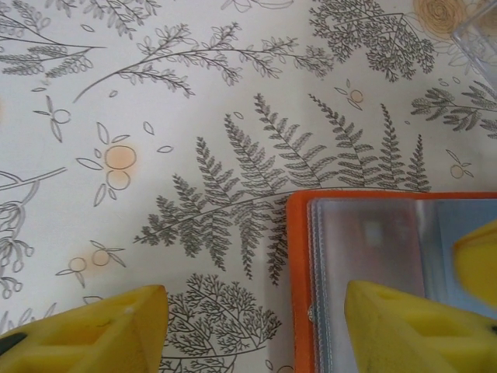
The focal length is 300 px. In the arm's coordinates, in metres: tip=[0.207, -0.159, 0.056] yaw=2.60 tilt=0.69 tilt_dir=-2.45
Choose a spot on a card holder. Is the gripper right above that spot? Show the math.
Card holder: at (299, 256)
Where the gripper would land: (231, 282)
Offset right in the image ~ 0.026 m
Offset up in the image ~ 0.011 m
Image right, in the arm's axes = (cos(yaw), sin(yaw)) = (cos(2.60), sin(2.60)) = (-0.857, 0.516)
Image up, in the arm's axes = (-sin(yaw), cos(yaw)) = (-0.516, -0.857)
Move = offset right * image right + offset up * image up = 0.026 * (-0.857, 0.516) + 0.011 * (-0.516, -0.857) = (-0.028, 0.004) m
New position = tip + move = (0.207, -0.159) + (-0.028, 0.004) = (0.179, -0.155) m
Distance to move = sqrt((-0.028)**2 + 0.004**2) = 0.028 m
Lined up (within 0.02 m)? 0.028 >= 0.02, so no
